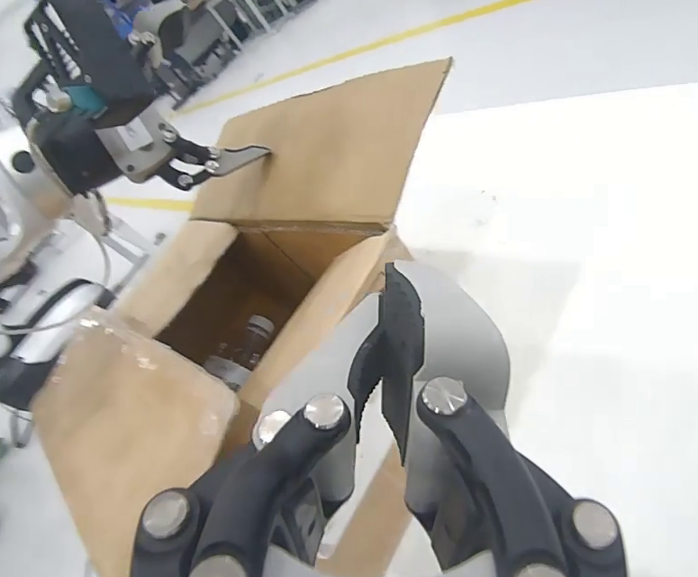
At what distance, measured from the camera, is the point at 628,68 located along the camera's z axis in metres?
1.329

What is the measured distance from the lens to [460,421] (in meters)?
0.080

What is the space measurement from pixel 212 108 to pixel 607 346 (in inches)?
181.41

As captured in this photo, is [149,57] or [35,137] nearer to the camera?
[35,137]

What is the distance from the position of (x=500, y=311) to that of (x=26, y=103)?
0.374 meters

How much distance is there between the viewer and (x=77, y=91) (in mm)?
234

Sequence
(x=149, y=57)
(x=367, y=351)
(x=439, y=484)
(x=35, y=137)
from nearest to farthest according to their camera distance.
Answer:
(x=439, y=484), (x=367, y=351), (x=35, y=137), (x=149, y=57)

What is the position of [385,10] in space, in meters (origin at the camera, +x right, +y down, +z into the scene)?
(0.230, -1.999, 3.097)

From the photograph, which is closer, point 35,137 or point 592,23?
point 35,137

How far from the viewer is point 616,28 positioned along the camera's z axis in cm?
148.4

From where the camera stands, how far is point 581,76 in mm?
1443

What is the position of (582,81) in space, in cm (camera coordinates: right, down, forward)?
(79.6, -72.0, 142.7)

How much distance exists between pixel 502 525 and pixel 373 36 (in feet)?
10.842

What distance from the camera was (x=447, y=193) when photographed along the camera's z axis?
50.8 centimetres

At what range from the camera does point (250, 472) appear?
0.074 m

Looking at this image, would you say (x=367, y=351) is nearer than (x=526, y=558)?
No

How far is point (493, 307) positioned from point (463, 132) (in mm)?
285

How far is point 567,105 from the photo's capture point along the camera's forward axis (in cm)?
46.8

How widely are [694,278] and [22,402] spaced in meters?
2.499

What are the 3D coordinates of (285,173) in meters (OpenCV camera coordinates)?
(-0.055, -0.092, 0.359)

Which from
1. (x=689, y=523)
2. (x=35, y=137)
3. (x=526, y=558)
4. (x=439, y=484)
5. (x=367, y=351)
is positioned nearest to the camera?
(x=526, y=558)

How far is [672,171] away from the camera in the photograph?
0.341m
